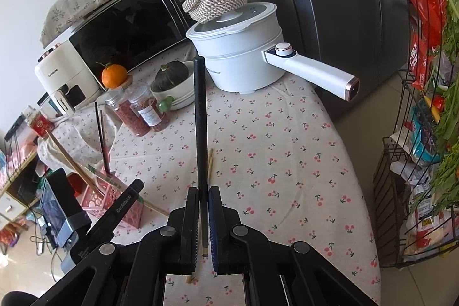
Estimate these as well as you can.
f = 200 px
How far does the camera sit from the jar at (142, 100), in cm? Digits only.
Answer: 45.0
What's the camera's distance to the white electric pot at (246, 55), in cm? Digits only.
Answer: 38.1
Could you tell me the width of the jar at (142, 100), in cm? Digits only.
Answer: 5.3
